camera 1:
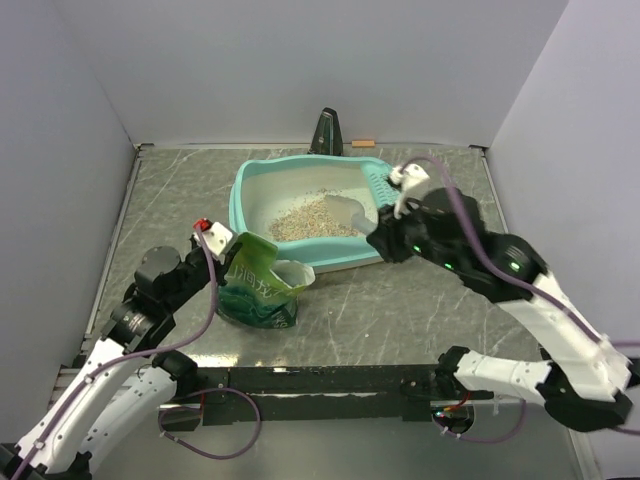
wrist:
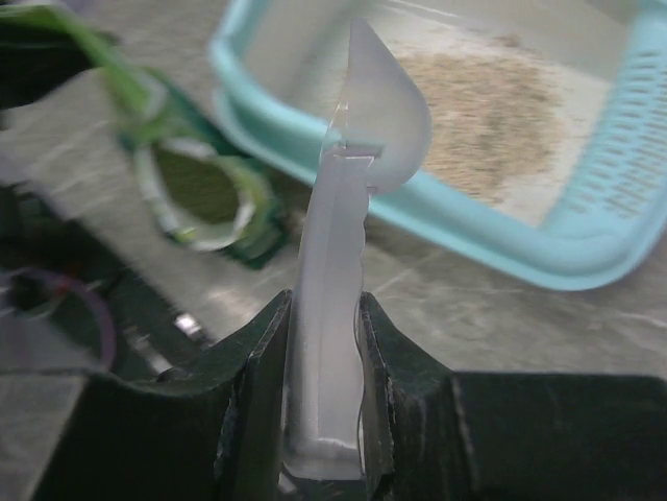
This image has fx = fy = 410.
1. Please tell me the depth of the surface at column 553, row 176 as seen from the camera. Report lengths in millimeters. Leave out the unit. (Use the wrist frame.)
473
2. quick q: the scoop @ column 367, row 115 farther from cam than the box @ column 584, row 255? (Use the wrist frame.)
No
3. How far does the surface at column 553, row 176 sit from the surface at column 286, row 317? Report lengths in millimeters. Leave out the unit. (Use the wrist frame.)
453
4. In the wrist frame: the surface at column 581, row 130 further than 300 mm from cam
Yes
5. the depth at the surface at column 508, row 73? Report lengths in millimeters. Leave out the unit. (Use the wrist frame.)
506
